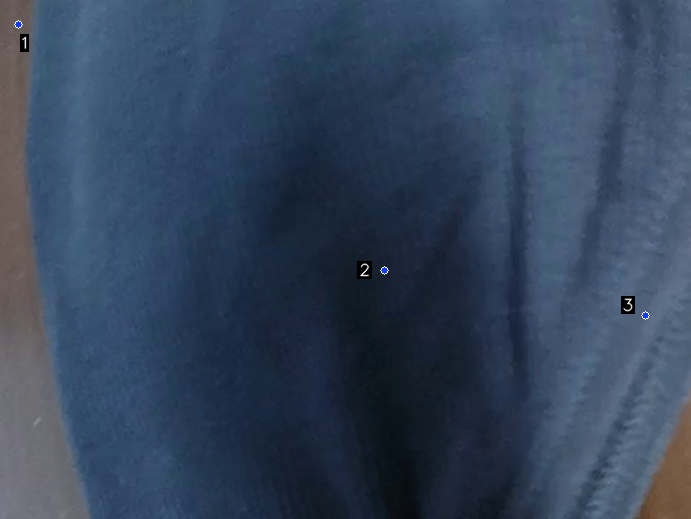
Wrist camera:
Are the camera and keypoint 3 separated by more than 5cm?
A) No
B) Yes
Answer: B
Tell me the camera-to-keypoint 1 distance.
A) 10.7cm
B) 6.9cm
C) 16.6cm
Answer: C
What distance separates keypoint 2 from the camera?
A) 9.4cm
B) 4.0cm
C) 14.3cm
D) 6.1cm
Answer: A
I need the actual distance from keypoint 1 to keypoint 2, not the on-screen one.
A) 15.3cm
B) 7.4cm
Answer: A
